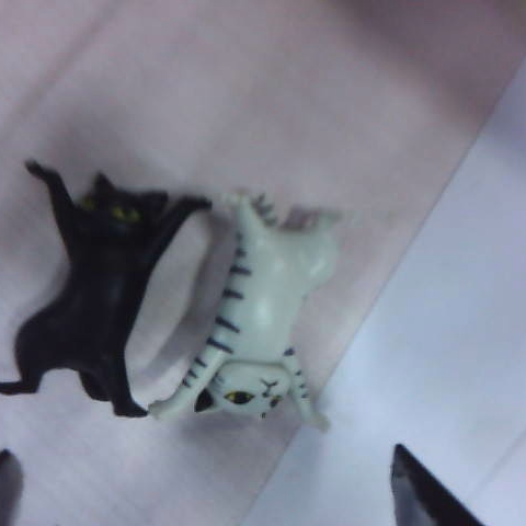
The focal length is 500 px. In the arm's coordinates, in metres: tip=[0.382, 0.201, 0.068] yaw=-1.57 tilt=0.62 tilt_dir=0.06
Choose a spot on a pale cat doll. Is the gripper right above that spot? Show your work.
Pale cat doll: at (244, 372)
Going straight down, the gripper lands at: (226, 415)
Gap right in the picture ~ 0.005 m
Gap up in the picture ~ 0.014 m
Picture right, in the arm's axes = (cos(yaw), sin(yaw)) = (cos(-1.57), sin(-1.57)) = (0.001, -1.000)
Picture up, in the arm's axes = (-sin(yaw), cos(yaw)) = (1.000, 0.001)
Move = gap right * picture right + gap up * picture up = 0.005 * (0.001, -1.000) + 0.014 * (1.000, 0.001) = (0.014, -0.005) m
Target = tip + move = (0.382, 0.201) + (0.014, -0.005) = (0.396, 0.196) m
Distance to move = sqrt(0.014**2 + (-0.005)**2) = 0.015 m
Lined up (within 0.02 m)? 0.015 < 0.02, so yes
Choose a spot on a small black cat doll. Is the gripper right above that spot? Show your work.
Small black cat doll: at (115, 235)
Going straight down, the gripper lands at: (226, 415)
Gap right in the picture ~ -0.026 m
Gap up in the picture ~ 0.044 m
Picture right, in the arm's axes = (cos(yaw), sin(yaw)) = (cos(-1.57), sin(-1.57)) = (0.001, -1.000)
Picture up, in the arm's axes = (-sin(yaw), cos(yaw)) = (1.000, 0.001)
Move = gap right * picture right + gap up * picture up = -0.026 * (0.001, -1.000) + 0.044 * (1.000, 0.001) = (0.044, 0.026) m
Target = tip + move = (0.382, 0.201) + (0.044, 0.026) = (0.426, 0.227) m
Distance to move = sqrt(0.044**2 + 0.026**2) = 0.051 m
Lined up (within 0.02 m)? 0.051 >= 0.02, so no
